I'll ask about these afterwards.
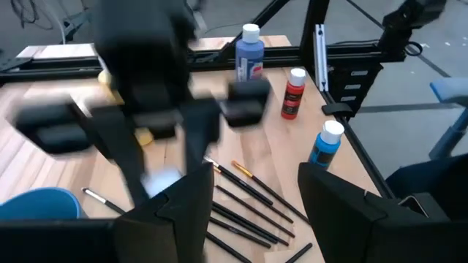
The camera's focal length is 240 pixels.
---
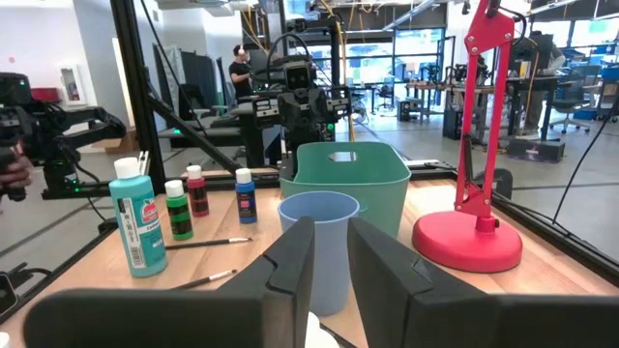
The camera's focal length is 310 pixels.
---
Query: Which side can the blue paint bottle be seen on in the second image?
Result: left
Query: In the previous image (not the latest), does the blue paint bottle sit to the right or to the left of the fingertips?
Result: right
